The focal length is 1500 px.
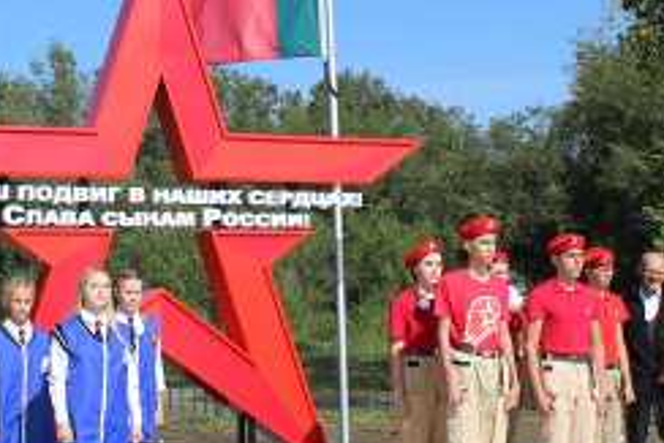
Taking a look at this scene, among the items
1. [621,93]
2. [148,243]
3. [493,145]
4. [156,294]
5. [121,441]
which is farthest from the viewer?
[493,145]

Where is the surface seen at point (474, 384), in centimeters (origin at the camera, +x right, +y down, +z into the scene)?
(85, 98, 921)

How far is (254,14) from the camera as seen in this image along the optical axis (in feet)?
38.1

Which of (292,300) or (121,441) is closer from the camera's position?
(121,441)

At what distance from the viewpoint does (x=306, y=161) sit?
35.7 feet

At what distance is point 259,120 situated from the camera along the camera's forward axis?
62.3 metres

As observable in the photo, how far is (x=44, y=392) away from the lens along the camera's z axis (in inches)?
345

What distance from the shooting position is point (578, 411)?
9.59 meters

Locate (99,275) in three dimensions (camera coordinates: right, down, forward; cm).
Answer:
(-135, 32, 862)

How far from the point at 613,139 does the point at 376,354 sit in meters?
8.90

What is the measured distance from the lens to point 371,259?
117ft

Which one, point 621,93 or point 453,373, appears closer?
point 453,373

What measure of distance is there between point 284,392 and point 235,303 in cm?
74

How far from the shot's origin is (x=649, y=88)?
33.7 m

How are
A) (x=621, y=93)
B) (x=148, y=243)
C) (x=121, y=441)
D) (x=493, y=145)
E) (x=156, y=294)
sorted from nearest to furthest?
(x=121, y=441) < (x=156, y=294) < (x=148, y=243) < (x=621, y=93) < (x=493, y=145)

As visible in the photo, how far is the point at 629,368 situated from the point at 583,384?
1753 millimetres

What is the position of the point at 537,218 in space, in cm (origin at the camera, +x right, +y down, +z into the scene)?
(525, -9, 3934)

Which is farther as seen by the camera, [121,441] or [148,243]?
[148,243]

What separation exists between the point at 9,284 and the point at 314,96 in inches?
2266

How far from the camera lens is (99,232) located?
995 cm

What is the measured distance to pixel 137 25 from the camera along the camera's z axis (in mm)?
10330

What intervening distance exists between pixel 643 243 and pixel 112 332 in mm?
25238

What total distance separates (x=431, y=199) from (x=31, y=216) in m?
44.4
